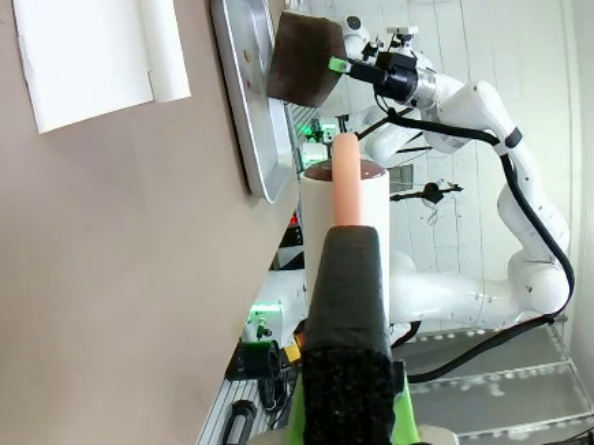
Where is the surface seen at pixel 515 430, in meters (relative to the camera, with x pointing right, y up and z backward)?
(1.550, -1.475, -3.073)

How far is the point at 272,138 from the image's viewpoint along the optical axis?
961mm

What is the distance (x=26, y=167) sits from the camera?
0.941 ft

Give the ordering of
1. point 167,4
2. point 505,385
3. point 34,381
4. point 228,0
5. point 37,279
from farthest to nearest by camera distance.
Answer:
point 505,385 → point 228,0 → point 167,4 → point 37,279 → point 34,381

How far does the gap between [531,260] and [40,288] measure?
0.912 meters

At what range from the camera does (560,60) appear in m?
3.280

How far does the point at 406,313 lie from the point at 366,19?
9.951 feet

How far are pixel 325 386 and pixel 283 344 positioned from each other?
1.067 meters

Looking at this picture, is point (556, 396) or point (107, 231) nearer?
point (107, 231)

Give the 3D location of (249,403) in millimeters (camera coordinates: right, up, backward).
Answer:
(-99, -367, -961)

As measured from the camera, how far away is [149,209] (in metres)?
0.450

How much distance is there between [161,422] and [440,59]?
3.581 metres

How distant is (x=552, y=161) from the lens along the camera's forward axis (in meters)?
3.547

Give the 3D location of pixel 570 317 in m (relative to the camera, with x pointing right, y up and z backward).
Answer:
(2.396, -0.820, -3.845)

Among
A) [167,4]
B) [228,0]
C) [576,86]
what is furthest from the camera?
[576,86]

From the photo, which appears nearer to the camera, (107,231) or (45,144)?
(45,144)

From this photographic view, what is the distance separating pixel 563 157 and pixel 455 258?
3.957ft

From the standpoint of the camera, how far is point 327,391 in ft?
0.328

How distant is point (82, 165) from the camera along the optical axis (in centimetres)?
35.0

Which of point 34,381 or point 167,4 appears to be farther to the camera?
point 167,4

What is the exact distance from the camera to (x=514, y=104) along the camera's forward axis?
3.481 m

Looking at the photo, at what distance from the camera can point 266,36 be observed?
0.950 meters

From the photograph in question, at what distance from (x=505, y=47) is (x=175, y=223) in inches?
140.45
